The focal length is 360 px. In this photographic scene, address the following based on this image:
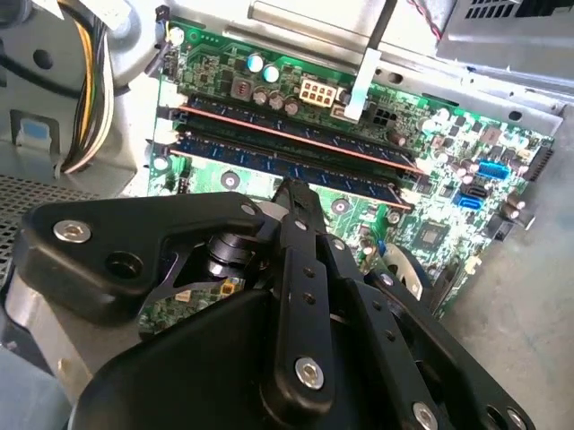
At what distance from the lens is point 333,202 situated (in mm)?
236

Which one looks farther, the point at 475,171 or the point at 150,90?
the point at 475,171

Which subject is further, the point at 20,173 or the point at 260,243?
the point at 20,173

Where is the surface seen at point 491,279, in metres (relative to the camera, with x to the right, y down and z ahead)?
(0.148, 0.047, 0.254)

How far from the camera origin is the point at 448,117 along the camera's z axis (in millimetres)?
213

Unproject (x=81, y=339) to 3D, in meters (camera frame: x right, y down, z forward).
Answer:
(-0.035, 0.022, 0.061)

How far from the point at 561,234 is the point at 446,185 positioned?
0.070m

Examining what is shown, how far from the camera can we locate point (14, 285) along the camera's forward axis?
0.067 meters

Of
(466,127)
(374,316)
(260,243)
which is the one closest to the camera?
(374,316)

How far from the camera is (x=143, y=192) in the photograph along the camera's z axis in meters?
0.230

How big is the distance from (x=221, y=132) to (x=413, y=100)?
113 mm

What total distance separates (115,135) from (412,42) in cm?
18.7

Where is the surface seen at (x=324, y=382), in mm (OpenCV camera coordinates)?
(7, 30, 62)

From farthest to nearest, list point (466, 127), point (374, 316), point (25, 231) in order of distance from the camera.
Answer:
point (466, 127) > point (374, 316) > point (25, 231)

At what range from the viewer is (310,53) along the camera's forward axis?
0.201 m

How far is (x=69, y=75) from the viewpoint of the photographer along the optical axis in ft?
0.650

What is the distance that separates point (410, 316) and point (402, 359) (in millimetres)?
30

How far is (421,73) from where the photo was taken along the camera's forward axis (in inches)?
8.36

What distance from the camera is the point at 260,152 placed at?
20.2cm

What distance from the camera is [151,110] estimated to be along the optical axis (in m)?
0.209

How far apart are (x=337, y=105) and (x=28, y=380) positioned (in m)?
0.190

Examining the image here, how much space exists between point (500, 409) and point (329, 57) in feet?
0.604

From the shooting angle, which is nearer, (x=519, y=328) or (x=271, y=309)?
(x=271, y=309)
